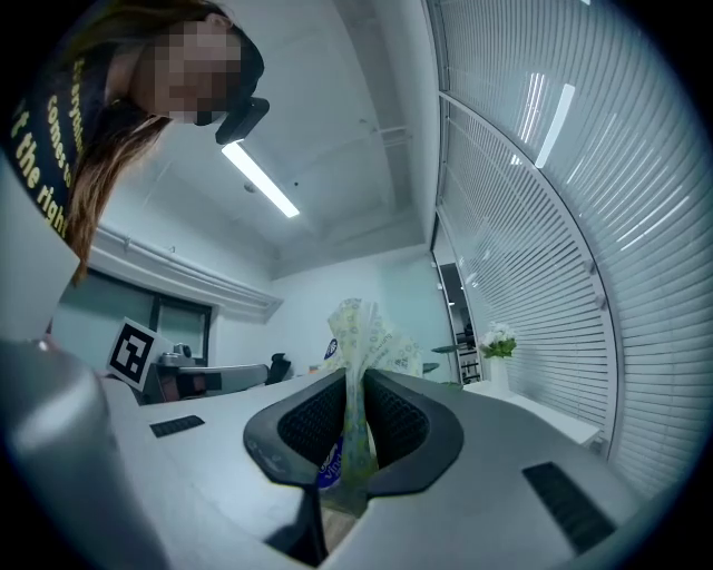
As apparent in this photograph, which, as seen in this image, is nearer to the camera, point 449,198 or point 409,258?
point 449,198

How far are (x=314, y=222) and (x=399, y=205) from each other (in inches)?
66.00

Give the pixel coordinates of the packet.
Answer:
(359, 334)

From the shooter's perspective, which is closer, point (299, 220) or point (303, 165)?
point (303, 165)

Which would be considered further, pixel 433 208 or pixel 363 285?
pixel 363 285

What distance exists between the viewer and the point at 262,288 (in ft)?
10.311

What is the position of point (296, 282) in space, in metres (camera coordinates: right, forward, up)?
(-1.186, 3.153, 0.068)

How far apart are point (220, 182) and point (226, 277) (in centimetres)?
148.2

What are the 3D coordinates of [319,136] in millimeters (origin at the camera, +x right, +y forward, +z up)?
(-502, 1721, 1927)

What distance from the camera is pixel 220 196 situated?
82.36 inches

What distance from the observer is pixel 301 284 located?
309.6 cm

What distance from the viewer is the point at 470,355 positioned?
2.071 meters

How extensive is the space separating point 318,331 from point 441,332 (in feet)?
6.227

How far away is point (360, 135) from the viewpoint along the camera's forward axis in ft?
5.851

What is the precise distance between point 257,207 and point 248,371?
321.5 centimetres

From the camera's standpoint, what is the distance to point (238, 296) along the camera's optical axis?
2.576m

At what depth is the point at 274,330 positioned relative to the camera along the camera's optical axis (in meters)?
2.982

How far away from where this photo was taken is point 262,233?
312.3 cm
